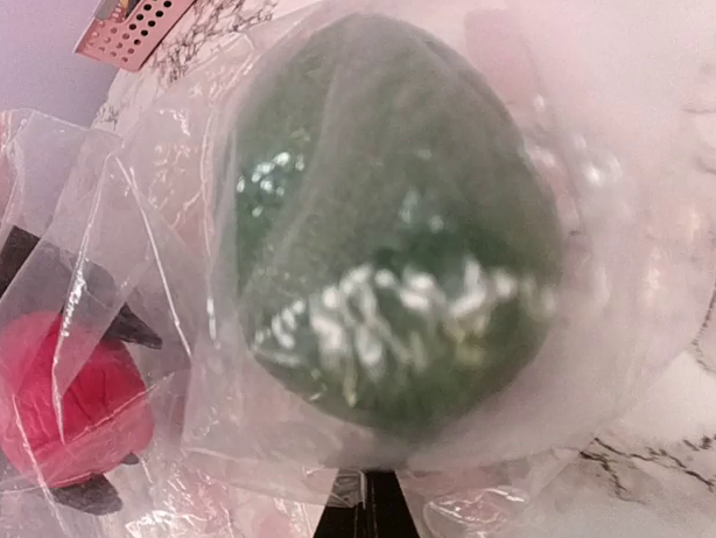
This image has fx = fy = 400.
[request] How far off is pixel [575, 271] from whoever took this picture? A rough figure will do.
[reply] 4 in
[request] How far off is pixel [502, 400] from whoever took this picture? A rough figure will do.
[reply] 4 in
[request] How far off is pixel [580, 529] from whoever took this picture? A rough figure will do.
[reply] 3 in
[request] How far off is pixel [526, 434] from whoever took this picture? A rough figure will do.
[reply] 4 in
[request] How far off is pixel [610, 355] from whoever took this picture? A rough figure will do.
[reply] 3 in
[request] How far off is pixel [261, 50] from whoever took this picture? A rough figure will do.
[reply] 8 in
